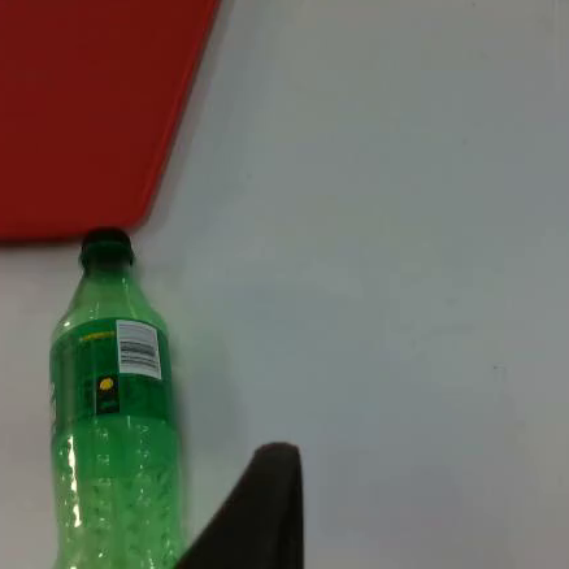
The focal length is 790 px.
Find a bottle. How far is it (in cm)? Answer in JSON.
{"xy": [113, 412], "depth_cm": 37.5}
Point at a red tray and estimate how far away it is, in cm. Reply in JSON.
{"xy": [61, 50], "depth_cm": 64.9}
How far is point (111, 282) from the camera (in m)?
0.438
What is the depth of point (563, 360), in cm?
45.8
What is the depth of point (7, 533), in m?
0.397
